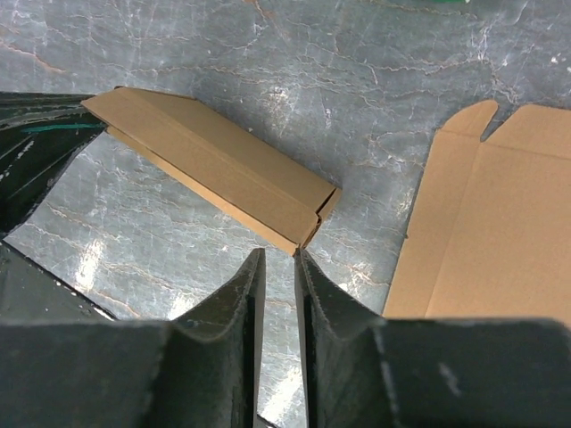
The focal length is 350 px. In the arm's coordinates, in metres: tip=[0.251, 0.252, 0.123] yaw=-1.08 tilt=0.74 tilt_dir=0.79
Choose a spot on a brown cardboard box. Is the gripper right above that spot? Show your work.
Brown cardboard box: at (252, 182)
Where the gripper would land: (287, 246)
Error right in the image ~ -0.022 m
Error up in the image ~ 0.030 m
Image right, in the arm's axes = (cos(yaw), sin(yaw)) = (cos(-1.08), sin(-1.08)) = (0.471, -0.882)
Image up, in the arm's axes = (-sin(yaw), cos(yaw)) = (0.882, 0.471)
Move = error right * image right + error up * image up = -0.022 * (0.471, -0.882) + 0.030 * (0.882, 0.471) = (0.016, 0.034) m
New position = tip + move = (0.251, 0.252) + (0.016, 0.034) = (0.267, 0.286) m
Length of the move = sqrt(0.016**2 + 0.034**2) = 0.038 m
Lined up (within 0.02 m)? 0.038 >= 0.02, so no
